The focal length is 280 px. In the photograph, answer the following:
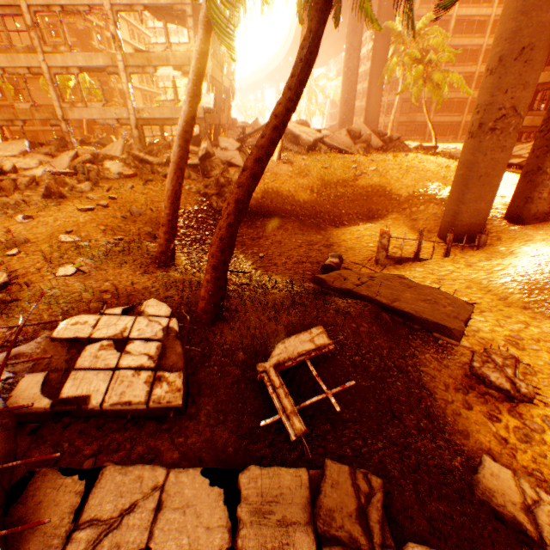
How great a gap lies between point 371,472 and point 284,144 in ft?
63.1

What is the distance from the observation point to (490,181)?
11109mm

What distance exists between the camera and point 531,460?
432 cm

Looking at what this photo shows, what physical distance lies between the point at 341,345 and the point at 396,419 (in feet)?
4.96

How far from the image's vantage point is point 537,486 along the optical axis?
13.1ft

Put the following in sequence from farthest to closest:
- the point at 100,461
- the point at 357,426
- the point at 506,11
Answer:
the point at 506,11 > the point at 357,426 > the point at 100,461

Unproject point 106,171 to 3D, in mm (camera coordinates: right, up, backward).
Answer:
(-8238, 5078, -13484)

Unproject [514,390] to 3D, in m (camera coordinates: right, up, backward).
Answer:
(4.35, -2.10, -5.00)

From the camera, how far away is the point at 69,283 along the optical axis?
597 centimetres

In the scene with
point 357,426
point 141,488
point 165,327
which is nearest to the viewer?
point 141,488

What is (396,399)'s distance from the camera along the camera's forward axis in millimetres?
4895

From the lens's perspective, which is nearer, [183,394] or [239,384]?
[183,394]

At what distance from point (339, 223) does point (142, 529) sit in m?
14.9

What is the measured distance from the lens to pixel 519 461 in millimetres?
4320

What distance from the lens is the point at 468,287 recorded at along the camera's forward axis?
920 centimetres

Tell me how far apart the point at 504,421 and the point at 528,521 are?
1.83 m

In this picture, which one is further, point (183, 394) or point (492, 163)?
point (492, 163)

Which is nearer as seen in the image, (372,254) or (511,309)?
(511,309)

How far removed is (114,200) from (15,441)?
31.6ft

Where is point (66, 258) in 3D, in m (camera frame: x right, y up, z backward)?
(-5.20, 0.42, -6.86)

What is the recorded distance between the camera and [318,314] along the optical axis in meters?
6.24

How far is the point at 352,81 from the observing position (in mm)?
29250

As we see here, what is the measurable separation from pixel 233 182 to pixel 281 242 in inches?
204
